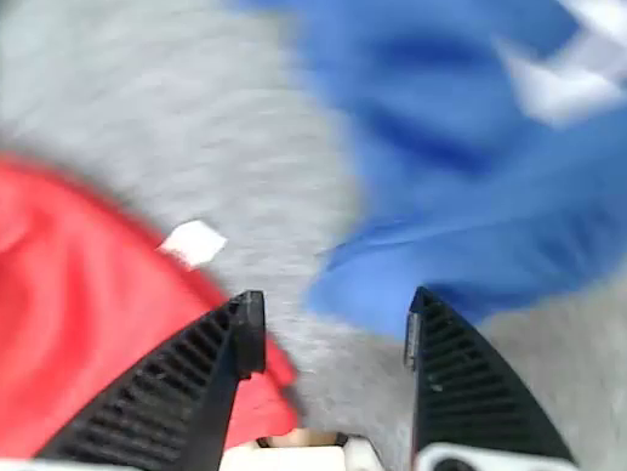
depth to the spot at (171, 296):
0.229 m
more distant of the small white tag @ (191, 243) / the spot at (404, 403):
the spot at (404, 403)
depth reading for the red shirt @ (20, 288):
0.225 m
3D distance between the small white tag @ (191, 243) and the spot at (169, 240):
0.009 m
